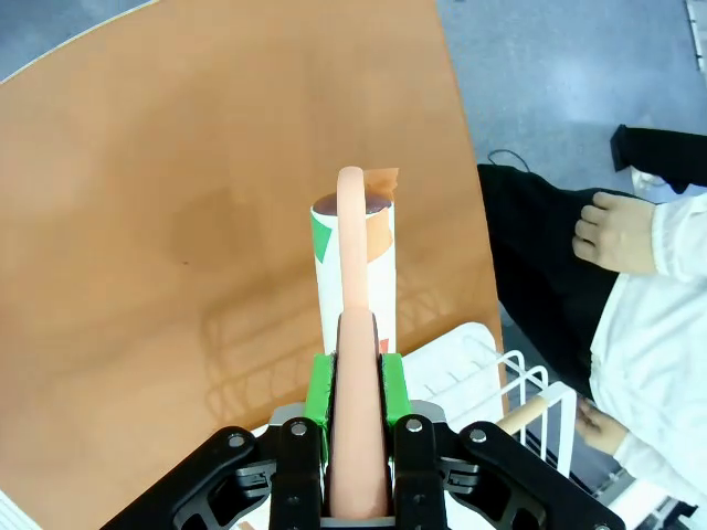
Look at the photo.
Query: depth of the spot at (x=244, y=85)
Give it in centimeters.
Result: Roughly 25.0 centimeters.
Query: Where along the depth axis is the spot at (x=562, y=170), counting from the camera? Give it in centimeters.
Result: Roughly 134.7 centimeters.
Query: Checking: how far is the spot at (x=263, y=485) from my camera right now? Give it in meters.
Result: Close to 0.096 meters.
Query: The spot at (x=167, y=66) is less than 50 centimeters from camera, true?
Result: Yes.
